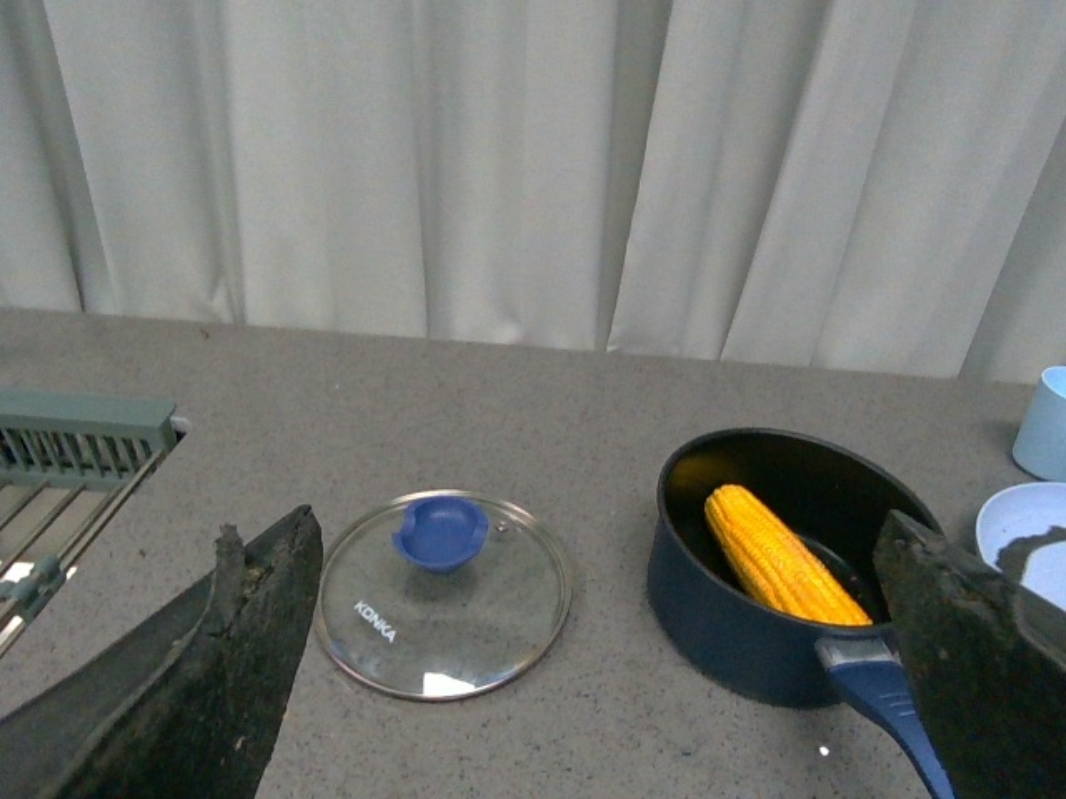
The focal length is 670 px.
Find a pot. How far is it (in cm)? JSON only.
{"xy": [778, 658], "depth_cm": 36.0}
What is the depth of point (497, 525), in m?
0.497
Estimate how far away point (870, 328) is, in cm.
70.5
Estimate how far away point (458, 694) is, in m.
0.380
